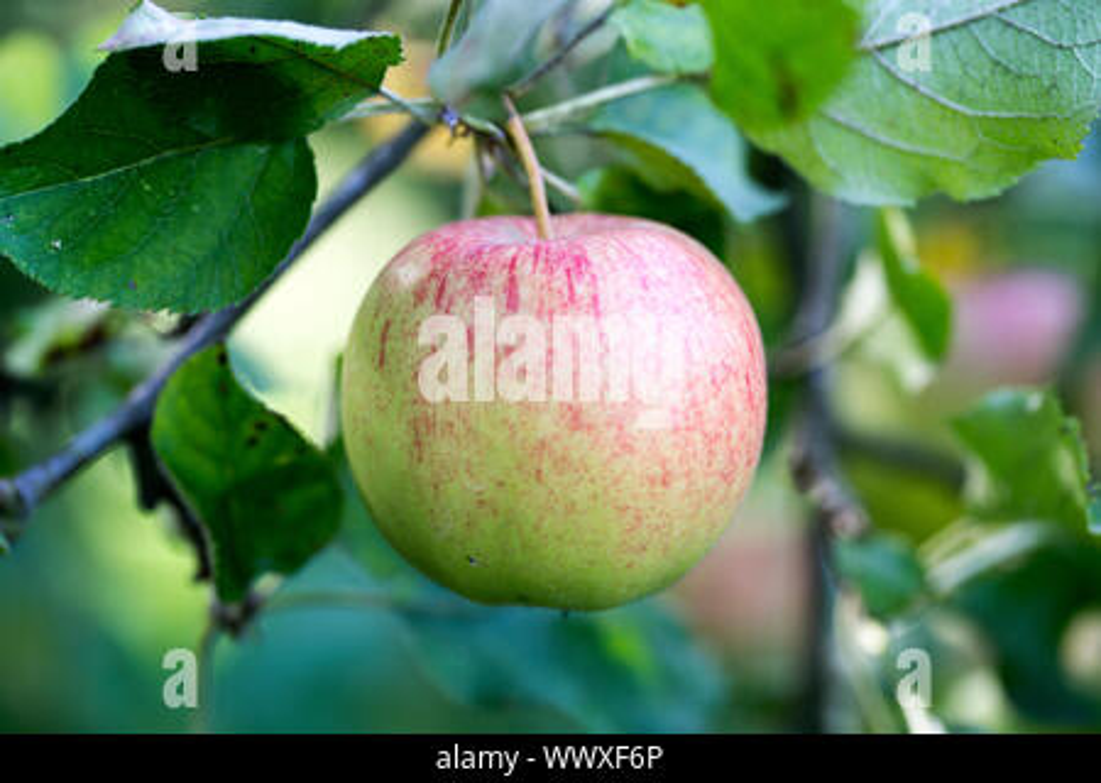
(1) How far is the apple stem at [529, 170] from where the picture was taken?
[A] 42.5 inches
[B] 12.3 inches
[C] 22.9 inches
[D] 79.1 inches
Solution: [B]
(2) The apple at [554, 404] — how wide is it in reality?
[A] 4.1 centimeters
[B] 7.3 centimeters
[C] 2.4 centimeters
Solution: [B]
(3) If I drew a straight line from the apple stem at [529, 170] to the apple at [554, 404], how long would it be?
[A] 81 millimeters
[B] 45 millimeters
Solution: [B]
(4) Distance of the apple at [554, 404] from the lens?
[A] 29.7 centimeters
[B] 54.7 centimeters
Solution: [A]
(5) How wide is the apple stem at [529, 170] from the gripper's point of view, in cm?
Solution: 0.3 centimeters
